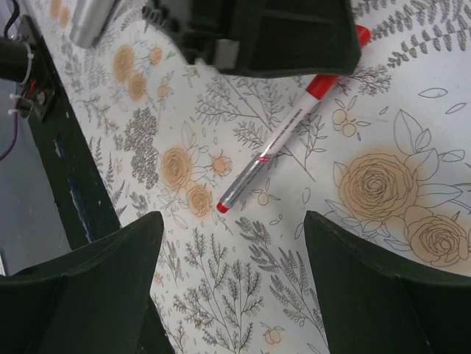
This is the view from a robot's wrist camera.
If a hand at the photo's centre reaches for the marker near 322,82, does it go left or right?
right

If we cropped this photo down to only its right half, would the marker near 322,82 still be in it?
yes

